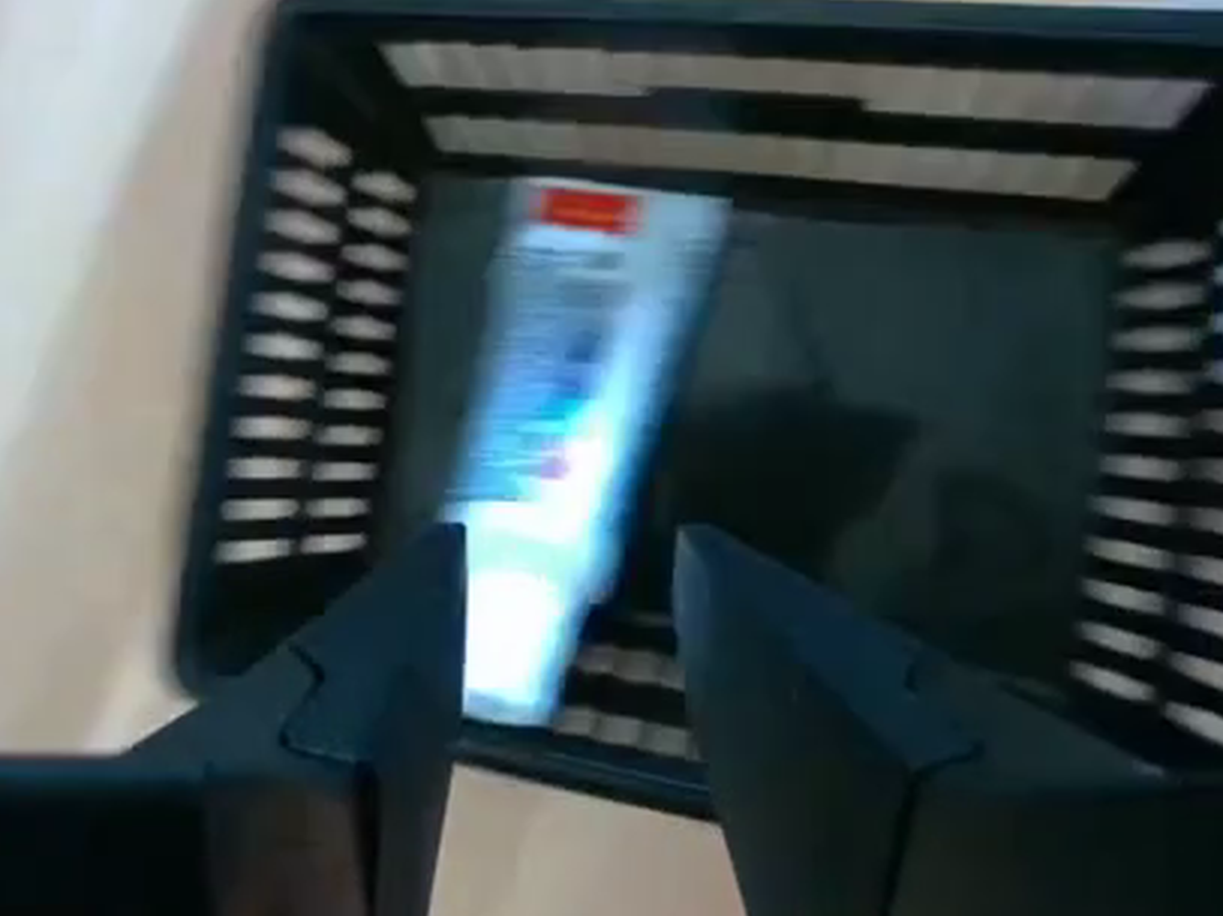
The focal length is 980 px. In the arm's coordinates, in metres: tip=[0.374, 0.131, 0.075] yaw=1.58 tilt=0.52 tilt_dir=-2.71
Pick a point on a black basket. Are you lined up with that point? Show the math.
Black basket: at (1107, 166)
Where the gripper would land: (599, 554)
Error right in the image: about 0.079 m
Error up in the image: about 0.060 m
Image right, in the arm's axes = (cos(yaw), sin(yaw)) = (cos(1.58), sin(1.58)) = (-0.009, 1.000)
Image up, in the arm's axes = (-sin(yaw), cos(yaw)) = (-1.000, -0.009)
Move = error right * image right + error up * image up = 0.079 * (-0.009, 1.000) + 0.060 * (-1.000, -0.009) = (-0.061, 0.078) m
Goal = tip + move = (0.374, 0.131) + (-0.061, 0.078) = (0.313, 0.209) m
Distance to move = sqrt((-0.061)^2 + 0.078^2) = 0.099 m
Lined up (within 0.02 m)? 0.099 >= 0.02, so no
